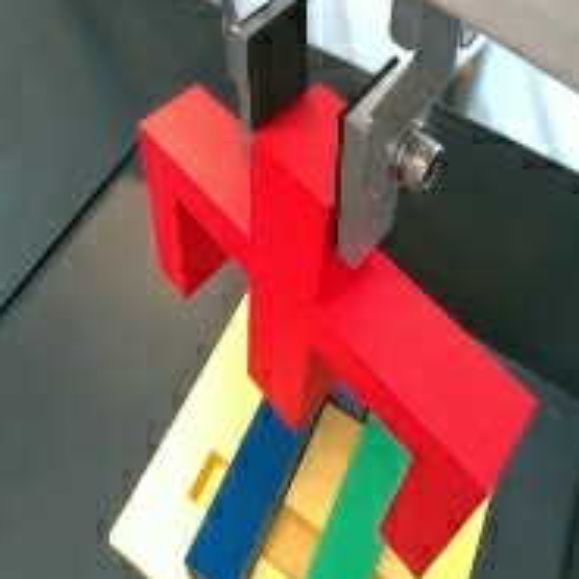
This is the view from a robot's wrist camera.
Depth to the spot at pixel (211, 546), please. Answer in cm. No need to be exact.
That's 31 cm.
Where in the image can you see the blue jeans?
No blue jeans in view, so I can't say.
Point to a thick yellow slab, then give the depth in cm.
(195, 474), 36 cm
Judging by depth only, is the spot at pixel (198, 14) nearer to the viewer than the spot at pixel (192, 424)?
no
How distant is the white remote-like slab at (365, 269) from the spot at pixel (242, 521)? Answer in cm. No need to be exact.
I can't find the white remote-like slab in this picture.
